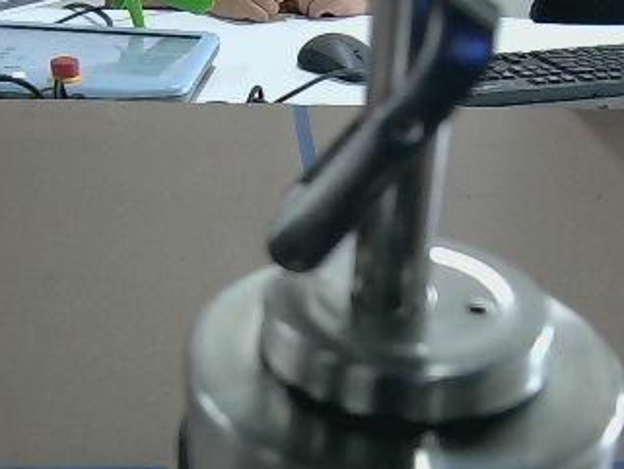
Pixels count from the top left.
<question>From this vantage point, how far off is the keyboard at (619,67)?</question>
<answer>109.6 cm.</answer>
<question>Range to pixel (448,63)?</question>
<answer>10.3 cm.</answer>
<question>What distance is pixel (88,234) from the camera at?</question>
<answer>47.8 cm.</answer>
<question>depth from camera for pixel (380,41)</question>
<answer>10.8 cm.</answer>
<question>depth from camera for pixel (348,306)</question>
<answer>12.0 cm.</answer>
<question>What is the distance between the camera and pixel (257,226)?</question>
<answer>49.7 cm.</answer>
